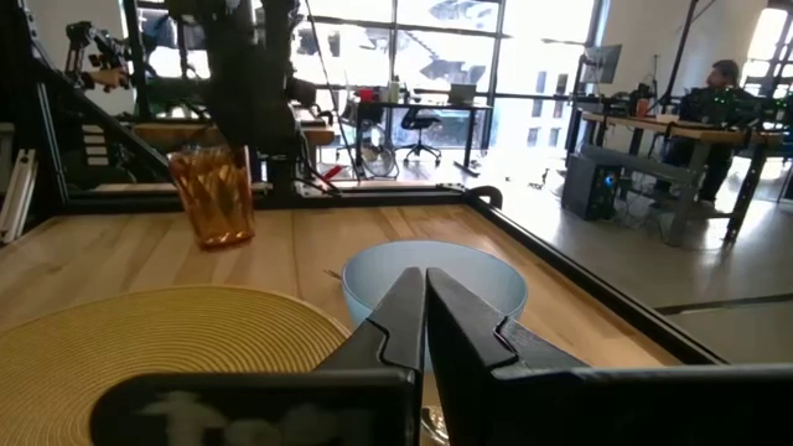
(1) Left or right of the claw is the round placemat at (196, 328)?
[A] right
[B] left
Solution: [B] left
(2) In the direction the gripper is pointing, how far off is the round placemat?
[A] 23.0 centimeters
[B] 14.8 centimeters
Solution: [A] 23.0 centimeters
